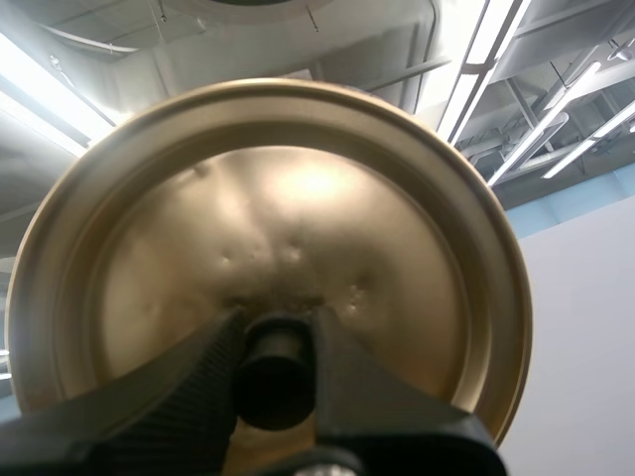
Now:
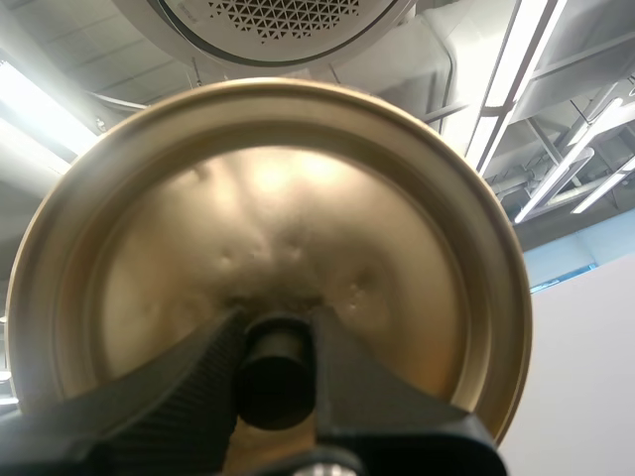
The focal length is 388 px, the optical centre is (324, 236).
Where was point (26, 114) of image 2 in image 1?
out of view
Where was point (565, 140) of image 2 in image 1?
[541, 103]
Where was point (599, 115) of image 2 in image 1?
[577, 79]
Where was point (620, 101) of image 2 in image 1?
[598, 66]
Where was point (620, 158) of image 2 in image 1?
[592, 125]
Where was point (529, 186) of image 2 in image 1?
[503, 150]
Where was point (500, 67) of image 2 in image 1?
[484, 22]
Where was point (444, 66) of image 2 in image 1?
[427, 18]
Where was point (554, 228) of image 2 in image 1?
[524, 192]
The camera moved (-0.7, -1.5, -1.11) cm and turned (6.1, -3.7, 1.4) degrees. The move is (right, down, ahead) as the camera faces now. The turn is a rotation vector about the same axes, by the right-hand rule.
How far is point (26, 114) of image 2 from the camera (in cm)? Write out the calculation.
Match in image 1: out of view, so can't triangulate
Estimated depth ≈ 139.7 cm
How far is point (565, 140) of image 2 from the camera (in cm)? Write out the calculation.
Match in image 1: (541, 103)
Lens distortion: small
Without the rotation = (541, 103) rotated by (-6.1, 3.7, -1.4) degrees = (565, 138)
Parallax in y = 138 - 140 = -2 px, too small to triangulate
Estimated depth ≈ 349.2 cm
